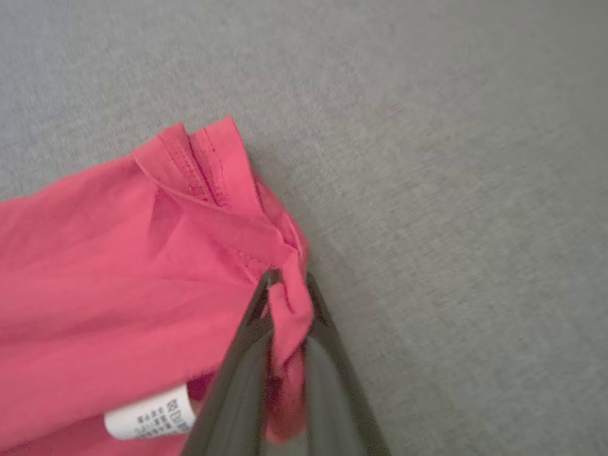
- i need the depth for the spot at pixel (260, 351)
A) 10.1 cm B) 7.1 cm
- B)
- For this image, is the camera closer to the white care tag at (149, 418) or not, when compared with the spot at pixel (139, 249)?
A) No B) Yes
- B)
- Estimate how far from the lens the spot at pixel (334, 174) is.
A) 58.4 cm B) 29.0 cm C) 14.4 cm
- C)
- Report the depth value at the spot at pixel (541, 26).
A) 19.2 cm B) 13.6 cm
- A)
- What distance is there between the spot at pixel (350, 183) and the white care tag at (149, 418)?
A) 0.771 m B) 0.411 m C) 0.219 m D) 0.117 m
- D)
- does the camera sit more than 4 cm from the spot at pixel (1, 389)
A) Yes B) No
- A)
